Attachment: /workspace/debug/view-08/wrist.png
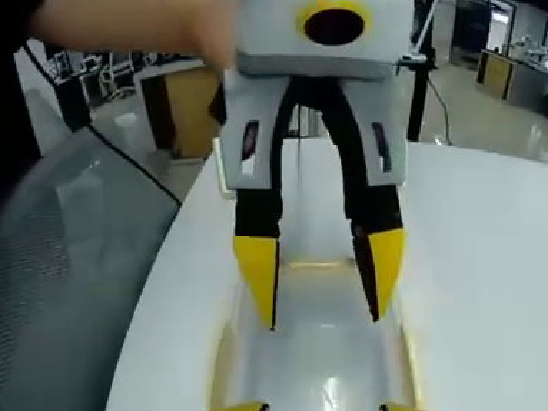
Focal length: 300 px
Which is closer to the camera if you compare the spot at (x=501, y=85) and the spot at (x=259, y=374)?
spot at (x=259, y=374)
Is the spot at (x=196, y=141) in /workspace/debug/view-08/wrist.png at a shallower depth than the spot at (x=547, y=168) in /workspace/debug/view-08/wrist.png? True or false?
False
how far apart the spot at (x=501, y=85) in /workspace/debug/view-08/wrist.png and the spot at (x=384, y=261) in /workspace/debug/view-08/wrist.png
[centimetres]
489.8
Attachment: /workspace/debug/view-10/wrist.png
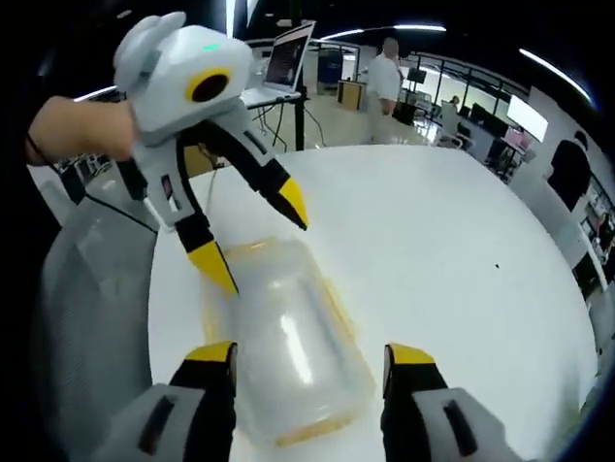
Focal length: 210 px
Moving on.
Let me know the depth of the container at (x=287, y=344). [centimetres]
19.8
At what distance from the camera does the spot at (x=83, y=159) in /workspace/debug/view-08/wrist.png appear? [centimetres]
29.6
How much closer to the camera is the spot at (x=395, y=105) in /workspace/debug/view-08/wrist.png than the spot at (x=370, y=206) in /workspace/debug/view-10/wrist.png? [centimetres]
22.2
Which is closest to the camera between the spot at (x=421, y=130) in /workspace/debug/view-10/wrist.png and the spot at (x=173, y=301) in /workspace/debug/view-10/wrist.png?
spot at (x=173, y=301) in /workspace/debug/view-10/wrist.png
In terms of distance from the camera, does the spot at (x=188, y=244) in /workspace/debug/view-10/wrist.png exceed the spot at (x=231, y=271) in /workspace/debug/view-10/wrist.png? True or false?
False
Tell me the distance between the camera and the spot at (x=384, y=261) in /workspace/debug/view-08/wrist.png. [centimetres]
14.6
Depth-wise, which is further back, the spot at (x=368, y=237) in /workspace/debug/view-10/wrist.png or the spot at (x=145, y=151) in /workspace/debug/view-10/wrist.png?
spot at (x=368, y=237) in /workspace/debug/view-10/wrist.png
